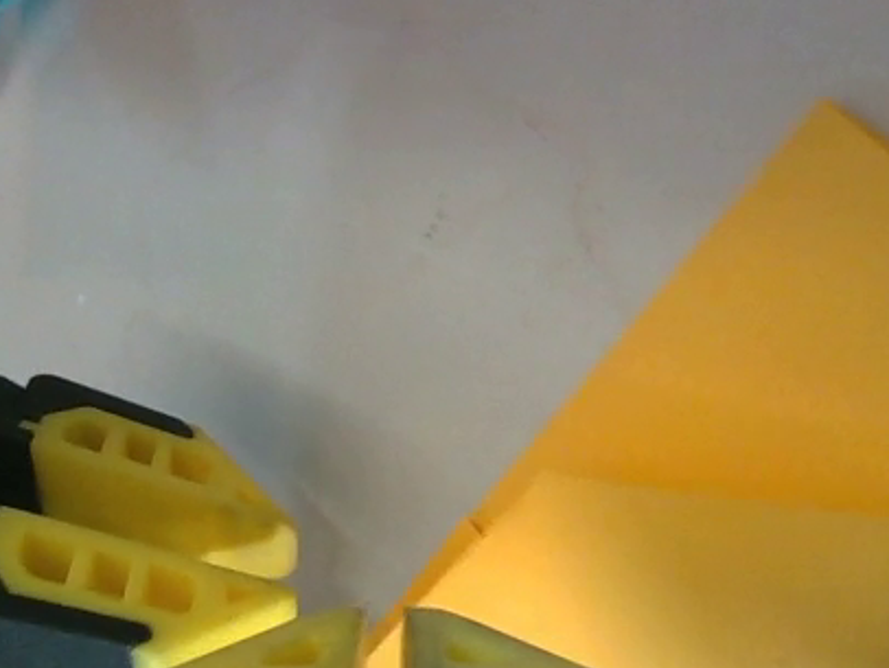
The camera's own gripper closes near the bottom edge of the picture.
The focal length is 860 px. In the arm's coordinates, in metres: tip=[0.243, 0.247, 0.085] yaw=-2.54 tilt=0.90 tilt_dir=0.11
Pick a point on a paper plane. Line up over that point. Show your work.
Paper plane: pixel (815, 430)
Spot straight below the gripper: (722, 516)
Offset right in the picture ≈ 0.014 m
Offset up in the picture ≈ 0.017 m
Picture right, in the arm's axes = (cos(yaw), sin(yaw)) = (cos(-2.54), sin(-2.54)) = (-0.824, -0.566)
Picture up, in the arm's axes = (-sin(yaw), cos(yaw)) = (0.566, -0.824)
Move = offset right × picture right + offset up × picture up = 0.014 × (-0.824, -0.566) + 0.017 × (0.566, -0.824) = (-0.002, -0.022) m
Target = tip + move = (0.243, 0.247) + (-0.002, -0.022) = (0.241, 0.225) m
Distance to move = √((-0.002)² + (-0.022)²) = 0.022 m
Lined up before moving (within 0.02 m)? 0.022 ≥ 0.02, so no
